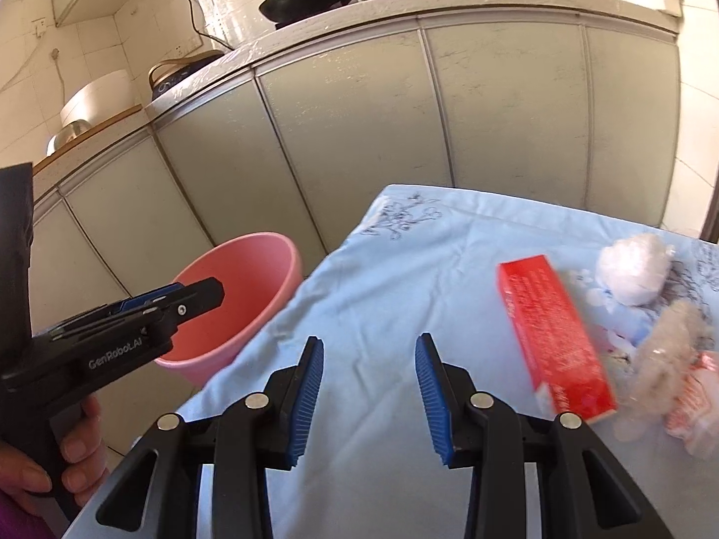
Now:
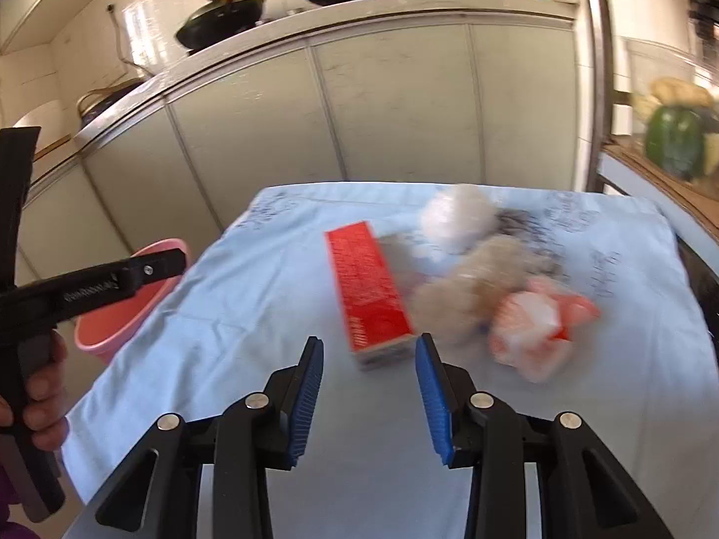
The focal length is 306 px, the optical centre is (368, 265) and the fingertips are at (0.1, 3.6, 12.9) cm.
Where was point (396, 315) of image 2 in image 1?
[601, 387]
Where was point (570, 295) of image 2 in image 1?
out of view
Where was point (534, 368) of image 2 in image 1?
[703, 446]
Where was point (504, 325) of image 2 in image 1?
[691, 405]
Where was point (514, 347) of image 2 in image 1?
[700, 430]
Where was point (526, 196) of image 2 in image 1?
[679, 244]
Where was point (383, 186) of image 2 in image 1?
[539, 207]
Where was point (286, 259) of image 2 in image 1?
[440, 286]
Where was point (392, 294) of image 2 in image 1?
[593, 358]
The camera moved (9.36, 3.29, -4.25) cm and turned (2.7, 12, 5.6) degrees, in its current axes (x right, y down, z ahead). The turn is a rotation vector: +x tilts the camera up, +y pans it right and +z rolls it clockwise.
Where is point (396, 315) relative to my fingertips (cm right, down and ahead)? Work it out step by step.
Match in image 1: (601, 387)
Lens distortion: too large to triangulate
Depth ≈ 19.5 cm
Right of the camera = (x - centre x) * depth / focal length = (396 - 368) * 19.5 / 306 = 1.8 cm
Down from the camera = (y - centre y) * depth / focal length = (315 - 265) * 19.5 / 306 = 3.2 cm
From the fingertips = (right, down, depth) - fingertips = (1.8, 3.2, 19.5) - (0.1, 3.6, 12.9) = (1.7, -0.4, 6.6) cm
Between the fingers? no
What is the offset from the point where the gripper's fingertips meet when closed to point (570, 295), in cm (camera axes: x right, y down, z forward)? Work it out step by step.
Match in image 1: out of view, so can't triangulate
Depth ≈ 16.1 cm
Right of the camera ≈ 12.7 cm
Down from the camera ≈ 1.9 cm
From the fingertips = (right, down, depth) - fingertips = (12.7, 1.9, 16.1) - (0.1, 3.6, 12.9) = (12.6, -1.7, 3.2) cm
Between the fingers? no
